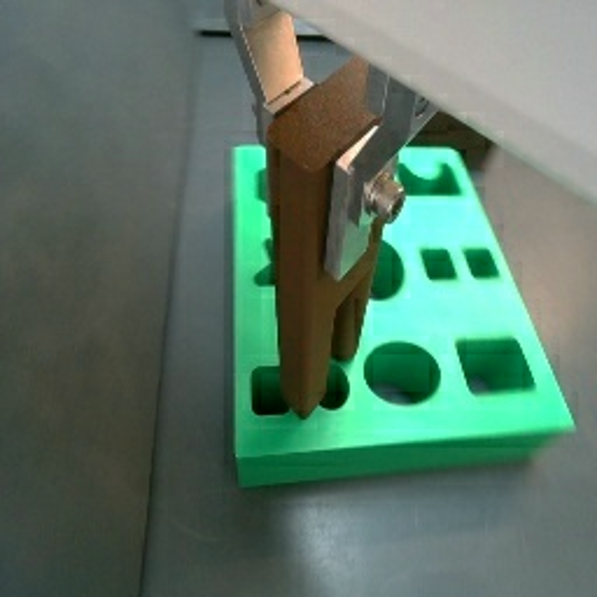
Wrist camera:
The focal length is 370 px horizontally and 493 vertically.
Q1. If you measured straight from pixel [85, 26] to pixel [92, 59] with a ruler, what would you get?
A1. 3.1 cm

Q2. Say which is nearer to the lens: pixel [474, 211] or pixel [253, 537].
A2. Pixel [253, 537]

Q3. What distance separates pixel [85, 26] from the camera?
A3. 34.9 cm

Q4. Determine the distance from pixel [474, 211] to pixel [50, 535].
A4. 36.9 cm

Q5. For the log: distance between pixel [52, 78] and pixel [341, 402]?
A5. 30.2 cm

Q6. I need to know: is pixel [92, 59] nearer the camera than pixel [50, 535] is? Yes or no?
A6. No

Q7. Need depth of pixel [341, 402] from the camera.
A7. 26.6 cm

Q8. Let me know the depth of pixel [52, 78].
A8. 29.5 cm

